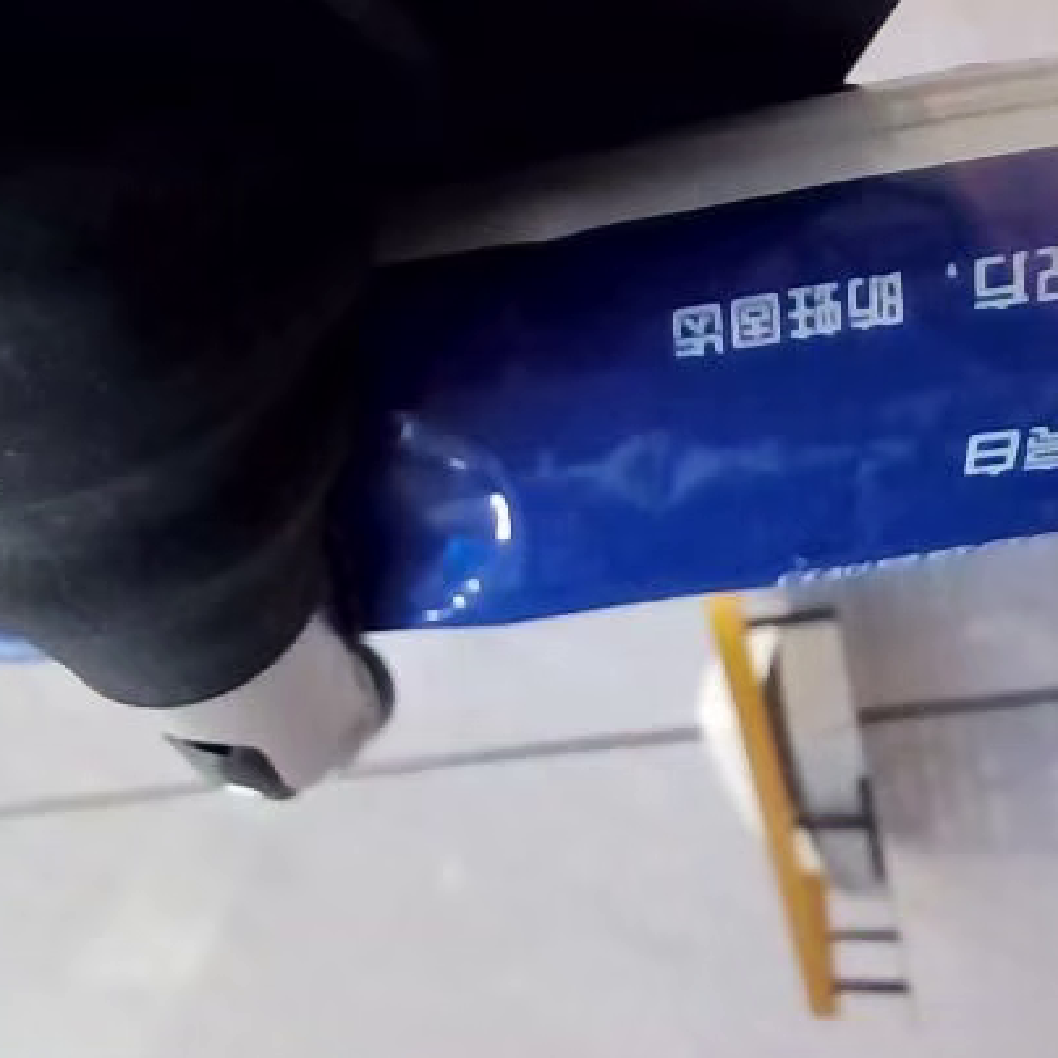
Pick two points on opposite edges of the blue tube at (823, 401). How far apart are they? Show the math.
Actual span ≈ 3.8 cm
Opposite edges: (787, 194), (852, 563)
Span in pixels = √((852 − 787)² + (563 − 194)²) = 375 px
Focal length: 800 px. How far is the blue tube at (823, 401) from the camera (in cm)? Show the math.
Distance from the camera = focal length × actual span / span in pixels = 800 × 3.8 / 375 = 8.1 cm
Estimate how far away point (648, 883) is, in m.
0.582
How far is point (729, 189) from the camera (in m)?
0.078
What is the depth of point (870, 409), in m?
0.082
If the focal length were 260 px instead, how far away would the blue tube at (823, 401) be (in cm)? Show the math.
Distance from the camera = focal length × actual span / span in pixels = 260 × 3.8 / 375 = 2.6 cm
